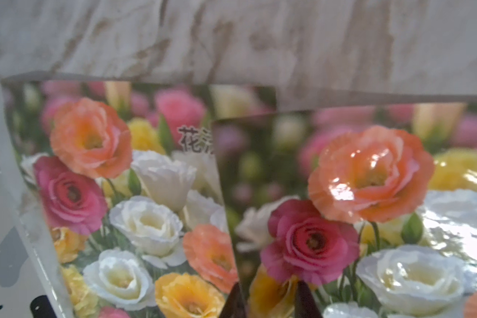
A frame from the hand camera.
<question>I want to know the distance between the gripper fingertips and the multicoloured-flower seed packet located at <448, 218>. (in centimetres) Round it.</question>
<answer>about 6 cm</answer>
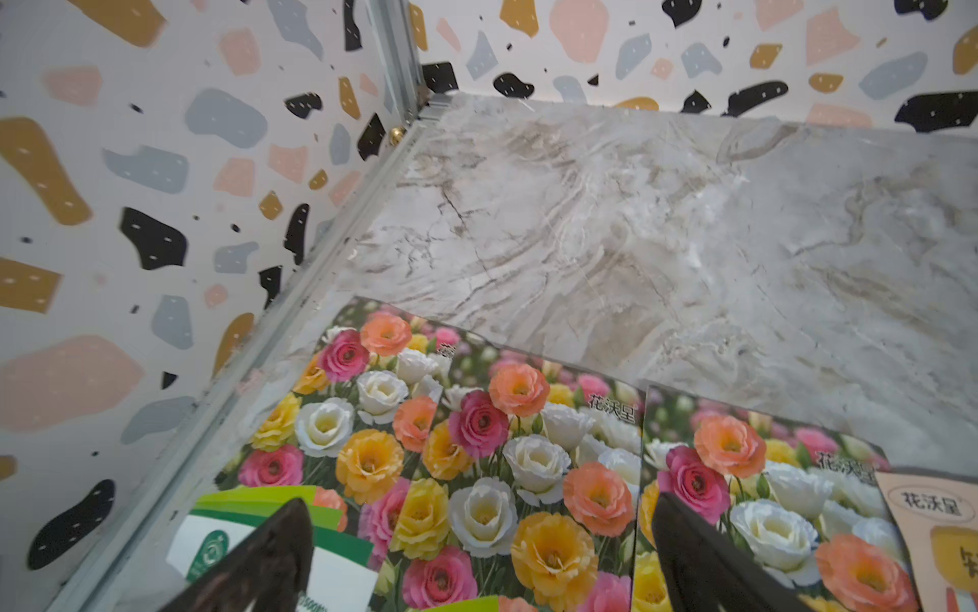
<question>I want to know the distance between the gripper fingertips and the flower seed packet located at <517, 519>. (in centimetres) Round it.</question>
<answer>about 9 cm</answer>
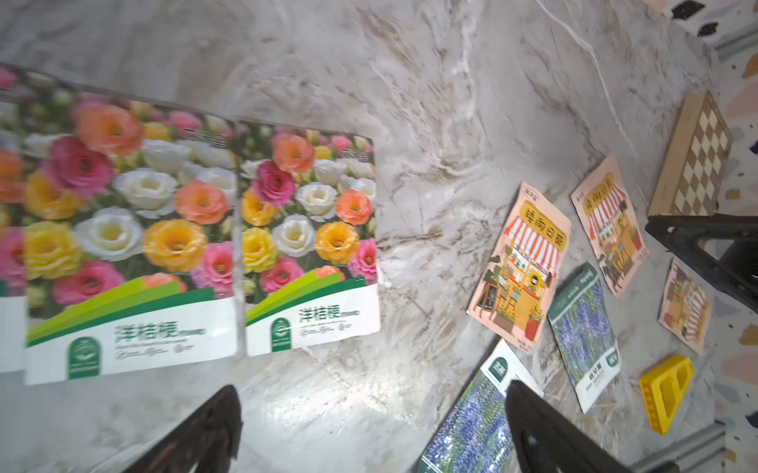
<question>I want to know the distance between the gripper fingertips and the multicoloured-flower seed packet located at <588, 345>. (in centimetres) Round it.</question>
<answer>about 42 cm</answer>
